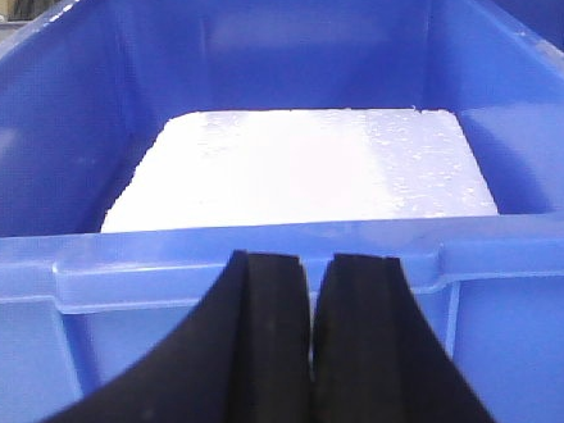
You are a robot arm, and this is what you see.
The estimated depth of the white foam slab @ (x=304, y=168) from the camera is 44.4cm.
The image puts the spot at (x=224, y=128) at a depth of 51.9cm.
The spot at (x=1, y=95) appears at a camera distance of 38.1cm.
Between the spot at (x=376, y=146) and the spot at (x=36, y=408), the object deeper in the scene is the spot at (x=376, y=146).
